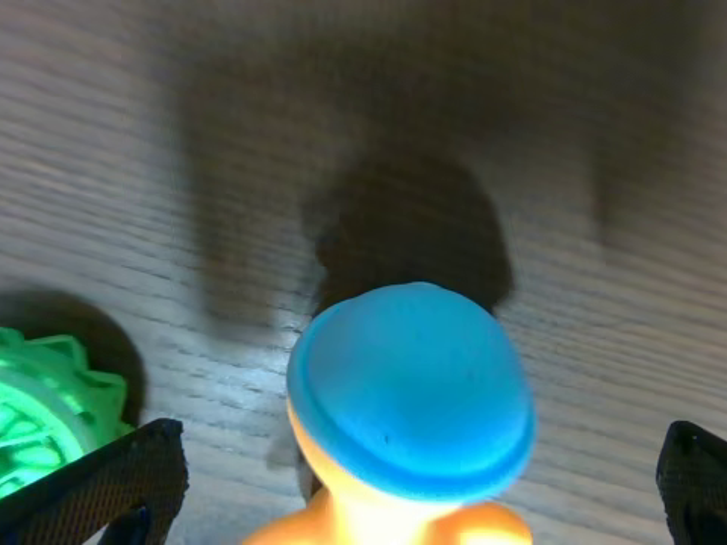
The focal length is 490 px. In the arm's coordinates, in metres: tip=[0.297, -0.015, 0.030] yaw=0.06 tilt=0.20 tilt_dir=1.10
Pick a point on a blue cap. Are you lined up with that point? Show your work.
Blue cap: pixel (409, 392)
Going straight down, the gripper lands at: (410, 447)
Gap right in the picture ≈ 0.000 m
Gap up in the picture ≈ 0.012 m
Picture right, in the arm's axes = (cos(yaw), sin(yaw)) = (cos(0.06), sin(0.06)) = (0.998, 0.060)
Picture up, in the arm's axes = (-sin(yaw), cos(yaw)) = (-0.060, 0.998)
Move = gap right × picture right + gap up × picture up = 0.000 × (0.998, 0.060) + 0.012 × (-0.060, 0.998) = (-0.001, 0.012) m
New position = tip + move = (0.297, -0.015) + (-0.001, 0.012) = (0.296, -0.003) m
Distance to move = √((-0.001)² + 0.012²) = 0.012 m
Lined up (within 0.02 m)? 0.012 < 0.02, so yes
